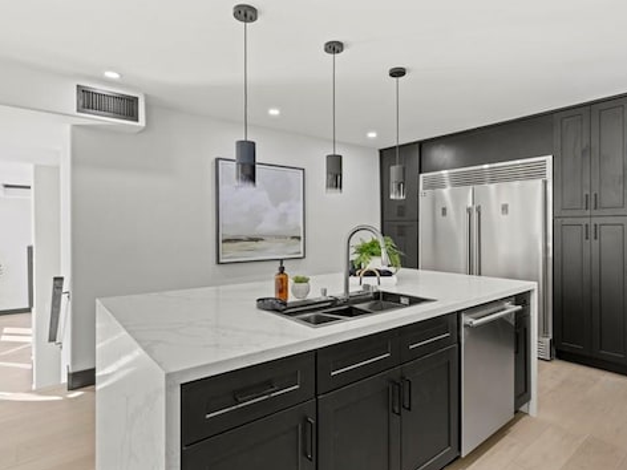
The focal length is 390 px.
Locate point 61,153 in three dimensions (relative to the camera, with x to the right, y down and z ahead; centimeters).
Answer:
(-256, -84, 416)

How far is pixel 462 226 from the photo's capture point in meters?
4.53

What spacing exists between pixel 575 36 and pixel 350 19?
4.56ft

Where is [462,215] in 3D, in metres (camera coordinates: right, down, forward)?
(1.79, -0.23, 4.53)

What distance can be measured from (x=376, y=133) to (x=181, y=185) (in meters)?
2.35

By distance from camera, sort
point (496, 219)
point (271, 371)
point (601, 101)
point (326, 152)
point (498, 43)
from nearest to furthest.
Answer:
point (271, 371)
point (498, 43)
point (601, 101)
point (496, 219)
point (326, 152)

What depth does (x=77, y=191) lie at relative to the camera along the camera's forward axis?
336 cm

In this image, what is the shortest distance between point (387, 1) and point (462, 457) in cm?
247

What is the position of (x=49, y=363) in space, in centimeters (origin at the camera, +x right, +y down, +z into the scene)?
(-294, 144, 462)

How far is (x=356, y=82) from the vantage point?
3066 mm

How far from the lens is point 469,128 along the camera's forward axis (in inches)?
176

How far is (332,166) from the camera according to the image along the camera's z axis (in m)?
2.41

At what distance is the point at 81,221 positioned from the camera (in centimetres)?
338

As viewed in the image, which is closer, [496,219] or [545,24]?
[545,24]

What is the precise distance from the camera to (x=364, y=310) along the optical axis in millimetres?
2104

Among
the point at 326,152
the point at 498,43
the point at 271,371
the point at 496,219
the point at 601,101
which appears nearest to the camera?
the point at 271,371

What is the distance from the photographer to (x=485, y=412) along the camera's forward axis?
2.22m

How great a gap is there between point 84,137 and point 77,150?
126 millimetres

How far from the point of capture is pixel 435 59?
2.61 m

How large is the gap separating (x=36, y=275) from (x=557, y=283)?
5.55 meters

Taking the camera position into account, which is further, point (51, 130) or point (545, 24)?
point (51, 130)

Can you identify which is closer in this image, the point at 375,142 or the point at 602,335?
the point at 602,335

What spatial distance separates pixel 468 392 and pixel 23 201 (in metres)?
9.60
